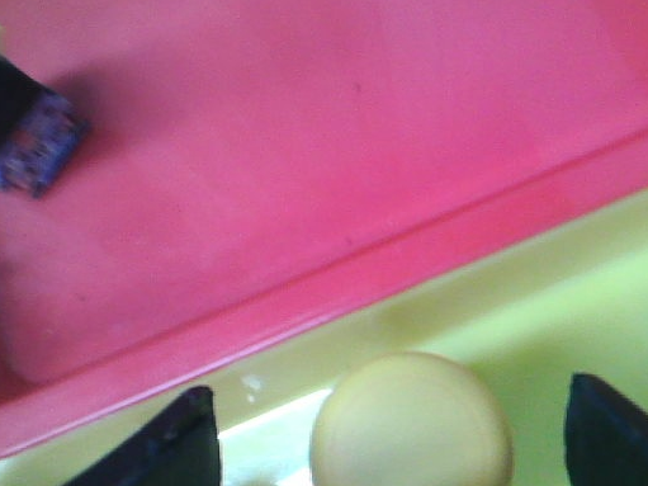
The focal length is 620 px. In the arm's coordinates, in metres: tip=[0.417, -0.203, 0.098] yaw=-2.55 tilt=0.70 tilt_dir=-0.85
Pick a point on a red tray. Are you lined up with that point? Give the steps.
Red tray: pixel (304, 135)
Going straight down, the gripper lands at: (404, 429)
Error right in the picture ≈ -0.040 m
Error up in the picture ≈ 0.104 m
Picture right, in the arm's axes = (cos(yaw), sin(yaw)) = (cos(-2.55), sin(-2.55)) = (-0.830, -0.558)
Picture up, in the arm's axes = (-sin(yaw), cos(yaw)) = (0.558, -0.830)
Move = error right × picture right + error up × picture up = -0.040 × (-0.830, -0.558) + 0.104 × (0.558, -0.830) = (0.091, -0.064) m
Target = tip + move = (0.417, -0.203) + (0.091, -0.064) = (0.508, -0.267) m
Length of the move = √(0.091² + (-0.064)²) = 0.111 m
Lined up (within 0.02 m)? 0.111 ≥ 0.02, so no
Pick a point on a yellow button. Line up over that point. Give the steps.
Yellow button: pixel (411, 456)
Going straight down, the gripper lands at: (404, 429)
Error right in the picture ≈ 0.000 m
Error up in the picture ≈ -0.005 m
Picture right, in the arm's axes = (cos(yaw), sin(yaw)) = (cos(-2.55), sin(-2.55)) = (-0.830, -0.558)
Picture up, in the arm's axes = (-sin(yaw), cos(yaw)) = (0.558, -0.830)
Move = error right × picture right + error up × picture up = 0.000 × (-0.830, -0.558) + (-0.005) × (0.558, -0.830) = (-0.003, 0.004) m
Target = tip + move = (0.417, -0.203) + (-0.003, 0.004) = (0.414, -0.199) m
Length of the move = √((-0.003)² + 0.004²) = 0.005 m
Lined up before moving (within 0.02 m)? 0.005 < 0.02, so yes
